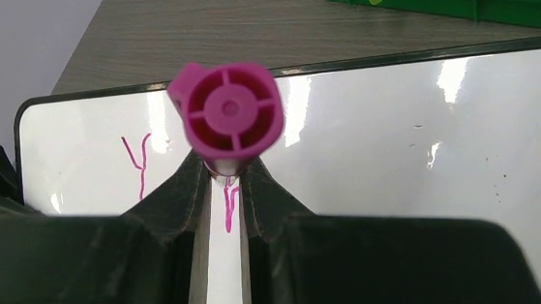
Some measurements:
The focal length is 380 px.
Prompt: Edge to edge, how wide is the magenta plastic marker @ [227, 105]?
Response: 1.6cm.

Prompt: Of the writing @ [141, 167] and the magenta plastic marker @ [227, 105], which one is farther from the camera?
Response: The writing.

